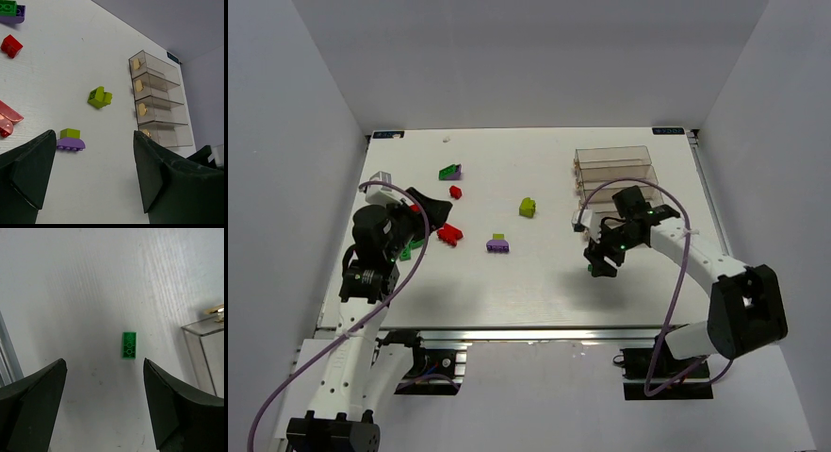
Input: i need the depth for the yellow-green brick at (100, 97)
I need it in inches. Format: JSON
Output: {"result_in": 18.3}
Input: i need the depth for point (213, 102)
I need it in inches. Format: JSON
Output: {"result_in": 34.2}
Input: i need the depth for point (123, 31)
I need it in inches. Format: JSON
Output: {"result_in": 26.7}
